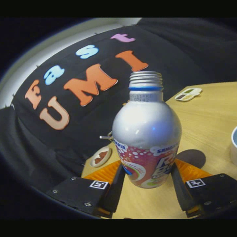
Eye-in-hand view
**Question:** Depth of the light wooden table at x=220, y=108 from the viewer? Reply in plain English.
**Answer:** Approximately 235 mm.

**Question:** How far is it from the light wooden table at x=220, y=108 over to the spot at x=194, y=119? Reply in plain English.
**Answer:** It comes to 108 mm.

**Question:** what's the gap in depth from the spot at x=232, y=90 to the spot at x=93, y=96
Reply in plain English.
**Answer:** Around 554 mm, I think.

